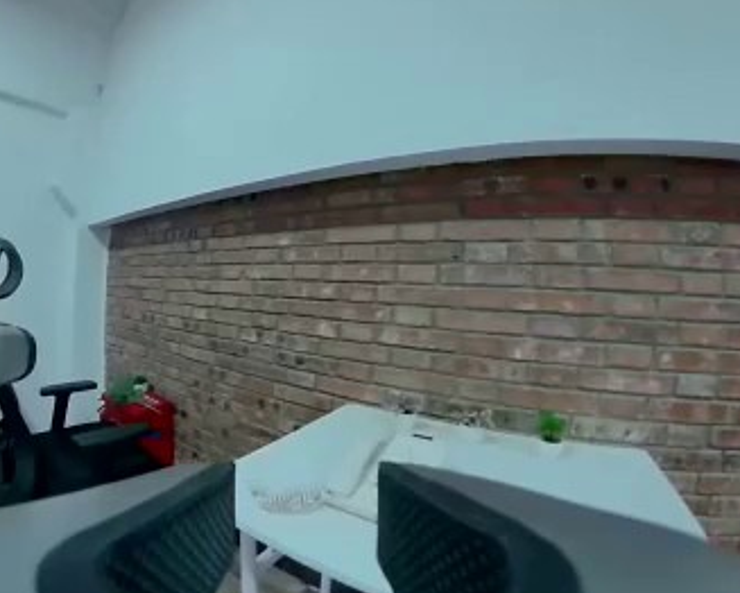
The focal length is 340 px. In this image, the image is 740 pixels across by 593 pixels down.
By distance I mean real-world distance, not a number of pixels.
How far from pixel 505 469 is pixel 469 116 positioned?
761 mm

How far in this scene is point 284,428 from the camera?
108.4 centimetres

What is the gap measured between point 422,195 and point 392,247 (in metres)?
0.17

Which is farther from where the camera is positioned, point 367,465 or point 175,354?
point 175,354

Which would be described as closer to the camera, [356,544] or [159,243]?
[356,544]

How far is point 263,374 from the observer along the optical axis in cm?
112.8

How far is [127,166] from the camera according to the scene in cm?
134.1

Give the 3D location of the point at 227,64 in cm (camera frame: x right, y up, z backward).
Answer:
(-51.3, 90.0, -108.3)

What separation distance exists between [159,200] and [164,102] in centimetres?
49.0

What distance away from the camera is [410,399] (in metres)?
0.93

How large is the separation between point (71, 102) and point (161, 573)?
2519mm

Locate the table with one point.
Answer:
[553, 501]

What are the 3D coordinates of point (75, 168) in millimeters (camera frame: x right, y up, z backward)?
(-1697, 775, -1481)

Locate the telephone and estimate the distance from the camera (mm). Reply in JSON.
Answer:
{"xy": [360, 462], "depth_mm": 510}

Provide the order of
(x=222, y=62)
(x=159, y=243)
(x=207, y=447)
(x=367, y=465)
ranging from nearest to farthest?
(x=367, y=465) < (x=222, y=62) < (x=207, y=447) < (x=159, y=243)

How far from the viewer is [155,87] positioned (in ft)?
4.23

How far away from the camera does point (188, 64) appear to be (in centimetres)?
118.4

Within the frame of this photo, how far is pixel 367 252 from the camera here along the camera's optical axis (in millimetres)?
999

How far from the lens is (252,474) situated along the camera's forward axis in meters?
0.53
